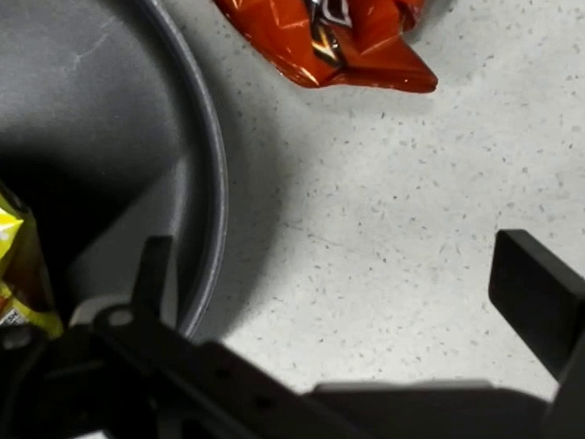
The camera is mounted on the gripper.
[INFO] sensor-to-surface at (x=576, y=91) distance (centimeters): 31.0
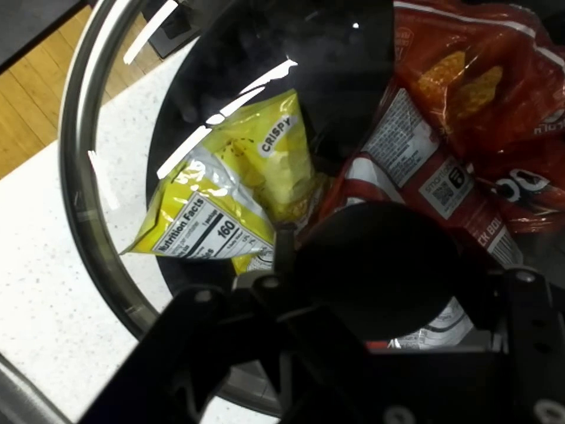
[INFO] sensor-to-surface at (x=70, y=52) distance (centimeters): 110.6
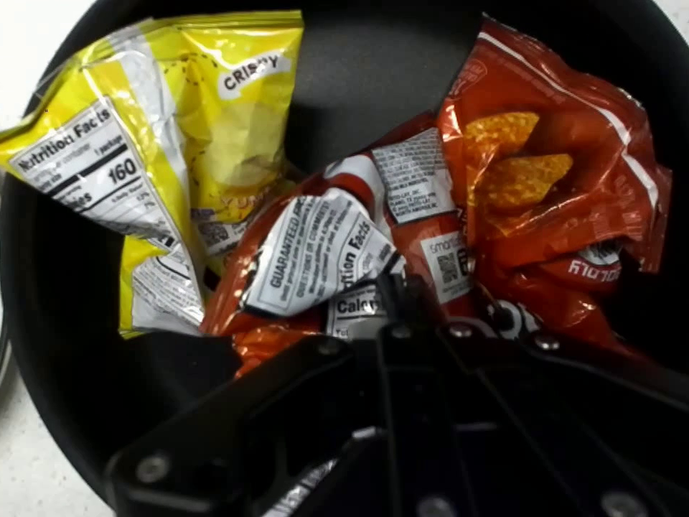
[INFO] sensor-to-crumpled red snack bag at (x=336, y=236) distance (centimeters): 16.9
